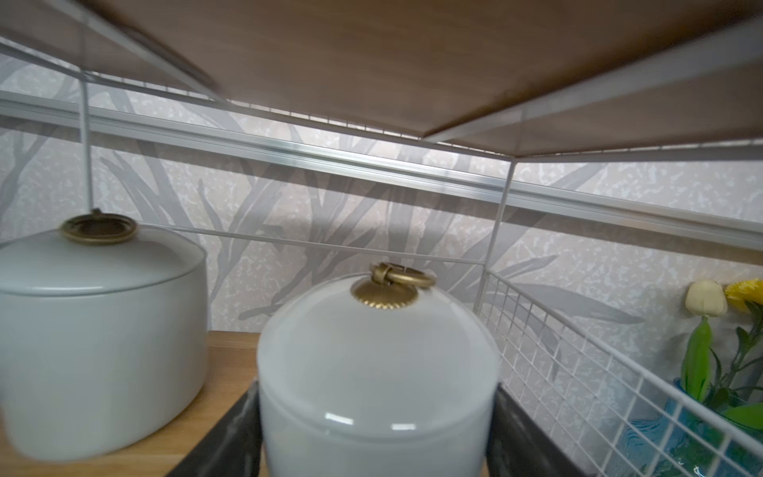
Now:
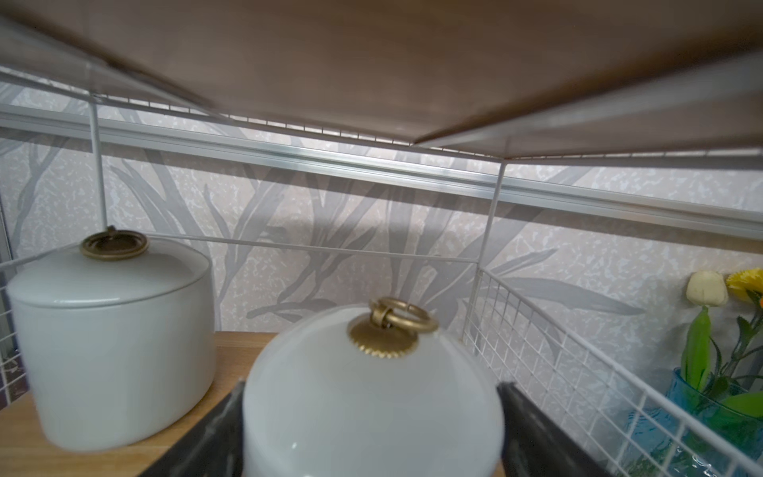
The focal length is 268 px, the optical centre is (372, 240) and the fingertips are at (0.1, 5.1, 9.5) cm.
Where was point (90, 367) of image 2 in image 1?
[68, 363]
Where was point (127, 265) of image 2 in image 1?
[114, 251]
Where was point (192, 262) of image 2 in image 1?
[185, 252]
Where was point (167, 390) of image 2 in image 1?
[157, 392]
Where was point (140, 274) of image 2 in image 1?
[128, 262]
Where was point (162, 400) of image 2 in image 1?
[151, 403]
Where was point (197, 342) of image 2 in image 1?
[189, 339]
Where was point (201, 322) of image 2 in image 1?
[194, 317]
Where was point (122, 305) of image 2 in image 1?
[108, 295]
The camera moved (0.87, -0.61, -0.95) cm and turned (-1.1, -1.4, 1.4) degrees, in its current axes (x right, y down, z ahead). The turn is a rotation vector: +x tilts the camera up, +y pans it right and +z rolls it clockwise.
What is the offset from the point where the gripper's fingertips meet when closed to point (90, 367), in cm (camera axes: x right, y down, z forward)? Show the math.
In image 1: (68, 363)
Lens distortion: small
With the camera's turn undone = (68, 363) rotated by (1.1, 1.4, -1.4) degrees = (88, 361)
Disparity in y = 361 - 367 = -6 px, too small to triangulate
Estimated depth: about 11.4 cm
Right of the camera: about -12.0 cm
Down from the camera: about 5.0 cm
From the fingertips = (right, down, depth) - fingertips = (-12.0, 5.0, 11.4) - (0.1, 5.1, 9.5) = (-12.1, -0.1, 1.9) cm
Would the fingertips close on that exact spot? no
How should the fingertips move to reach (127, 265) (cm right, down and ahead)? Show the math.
In image 1: (114, 251)
Lens distortion: small, but non-square pixels can throw off triangulation
Estimated depth: about 12.8 cm
Right of the camera = (x - centre x) * depth / focal length = (127 - 372) * 12.8 / 268 = -11.7 cm
Down from the camera = (y - centre y) * depth / focal length = (265 - 240) * 12.8 / 268 = 1.2 cm
From the fingertips = (right, down, depth) - fingertips = (-11.7, 1.2, 12.8) - (0.1, 5.1, 9.5) = (-11.8, -3.9, 3.3) cm
Would the fingertips close on that exact spot? no
